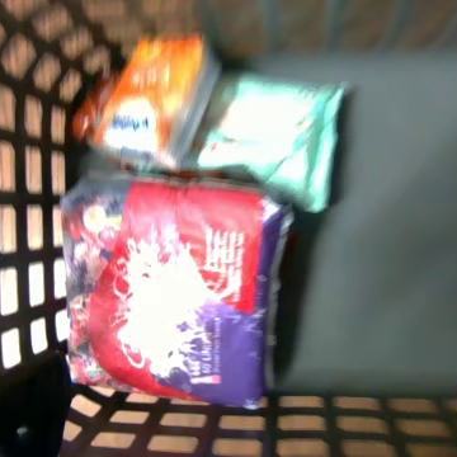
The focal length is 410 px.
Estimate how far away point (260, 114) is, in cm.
26.8
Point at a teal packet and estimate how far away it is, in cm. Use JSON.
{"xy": [267, 132], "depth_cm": 26.4}
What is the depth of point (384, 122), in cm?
28.0
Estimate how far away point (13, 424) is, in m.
0.076
